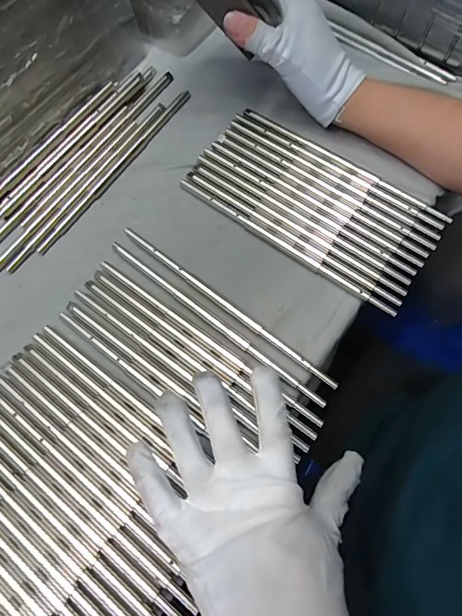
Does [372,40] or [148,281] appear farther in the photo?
[372,40]

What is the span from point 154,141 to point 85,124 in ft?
0.23

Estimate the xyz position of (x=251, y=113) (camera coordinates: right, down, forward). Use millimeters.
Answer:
(20, -188, 380)

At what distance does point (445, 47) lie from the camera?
0.38m

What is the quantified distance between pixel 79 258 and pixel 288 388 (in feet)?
0.67

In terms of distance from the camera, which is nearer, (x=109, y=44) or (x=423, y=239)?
(x=423, y=239)

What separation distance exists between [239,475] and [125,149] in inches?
11.93

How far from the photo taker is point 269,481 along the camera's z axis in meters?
0.22

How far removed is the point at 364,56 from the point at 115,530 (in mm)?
477

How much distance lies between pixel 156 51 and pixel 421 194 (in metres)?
0.31

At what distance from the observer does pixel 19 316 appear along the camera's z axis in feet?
1.04

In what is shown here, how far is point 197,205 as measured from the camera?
35.1 cm

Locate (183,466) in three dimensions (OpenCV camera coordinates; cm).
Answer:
(-2.8, 9.4, 23.5)

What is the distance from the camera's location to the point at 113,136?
14.84 inches

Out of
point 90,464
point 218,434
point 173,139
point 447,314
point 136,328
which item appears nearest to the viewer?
point 218,434

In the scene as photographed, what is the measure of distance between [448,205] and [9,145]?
1.448ft

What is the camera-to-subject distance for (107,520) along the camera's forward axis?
0.852ft

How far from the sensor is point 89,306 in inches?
12.47

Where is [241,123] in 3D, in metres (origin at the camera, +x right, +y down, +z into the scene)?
(0.010, -0.177, 0.377)

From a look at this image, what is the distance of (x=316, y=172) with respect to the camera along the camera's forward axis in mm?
352

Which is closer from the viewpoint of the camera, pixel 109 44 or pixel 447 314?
pixel 109 44

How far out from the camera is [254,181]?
0.35 metres

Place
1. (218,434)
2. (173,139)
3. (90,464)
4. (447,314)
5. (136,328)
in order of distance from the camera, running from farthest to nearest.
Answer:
(447,314)
(173,139)
(136,328)
(90,464)
(218,434)
